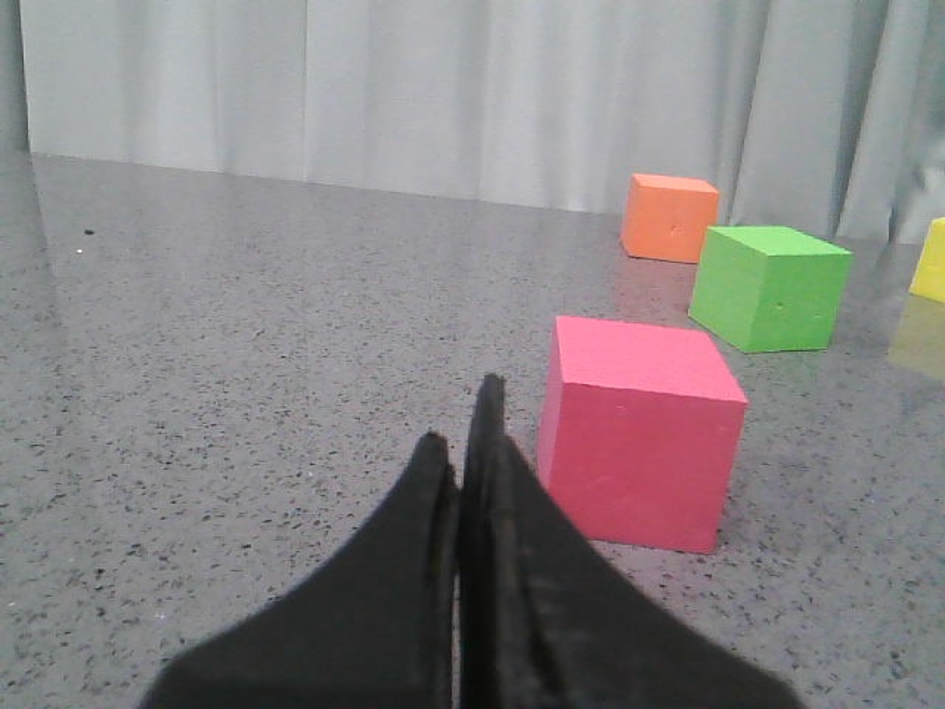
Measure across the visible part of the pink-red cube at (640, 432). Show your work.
Physical size ≈ 8.3 cm
Edge pixels: (625, 542), (656, 325)
Size in pixels = √((656 − 625)² + (542 − 325)²) = 219 px
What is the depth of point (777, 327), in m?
0.429
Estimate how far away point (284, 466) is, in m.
0.281
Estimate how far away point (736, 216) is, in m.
0.747
